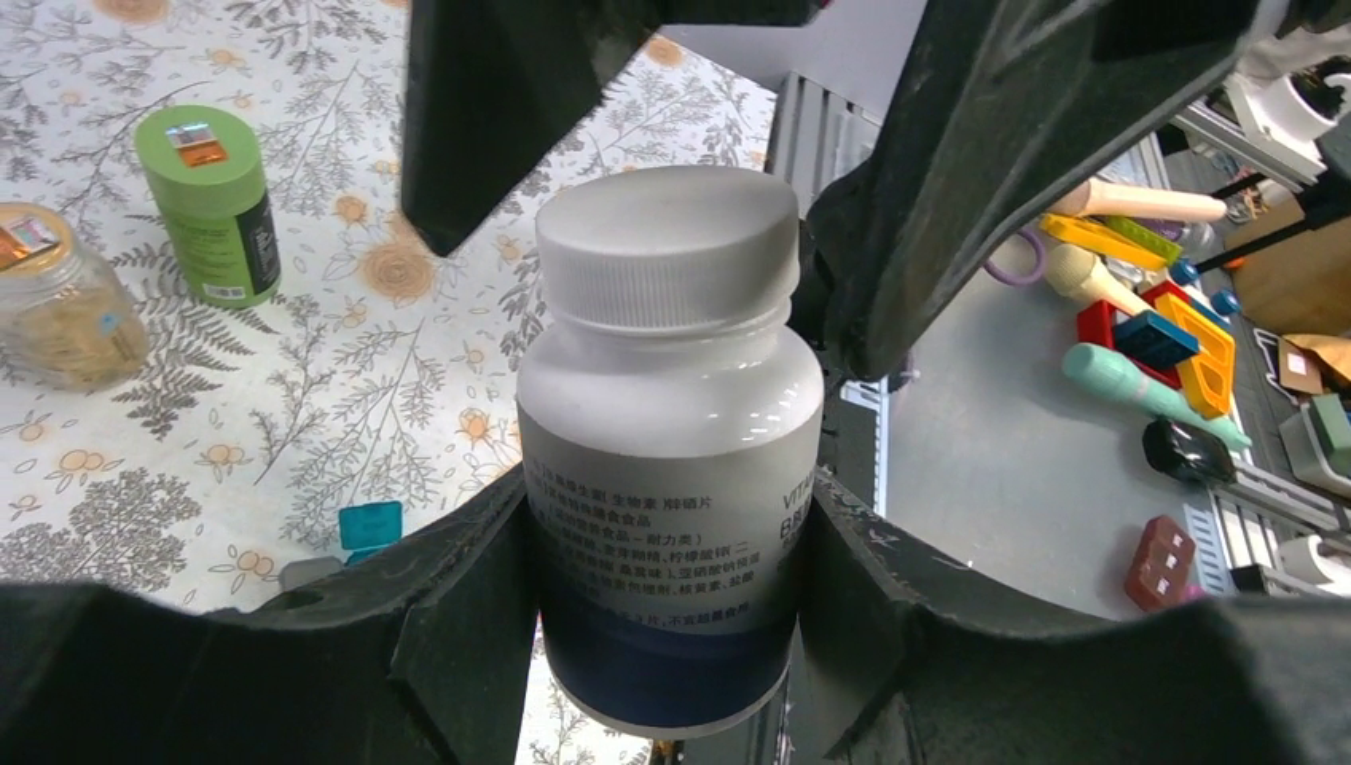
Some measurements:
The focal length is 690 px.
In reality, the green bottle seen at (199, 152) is 49 mm wide.
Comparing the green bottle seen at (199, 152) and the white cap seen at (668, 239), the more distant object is the green bottle.
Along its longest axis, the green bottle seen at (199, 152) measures 111 mm.
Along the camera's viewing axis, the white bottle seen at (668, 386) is 92 mm out.
